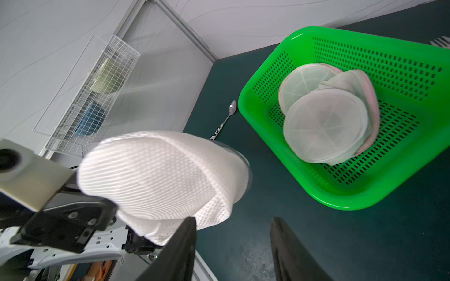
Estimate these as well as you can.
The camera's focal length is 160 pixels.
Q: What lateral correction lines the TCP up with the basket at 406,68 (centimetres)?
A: 29.0 right
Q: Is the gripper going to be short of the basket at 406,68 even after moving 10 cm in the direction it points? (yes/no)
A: Yes.
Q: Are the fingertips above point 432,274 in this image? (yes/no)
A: Yes.
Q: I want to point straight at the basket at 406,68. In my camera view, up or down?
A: up
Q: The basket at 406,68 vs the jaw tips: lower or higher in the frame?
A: Higher.
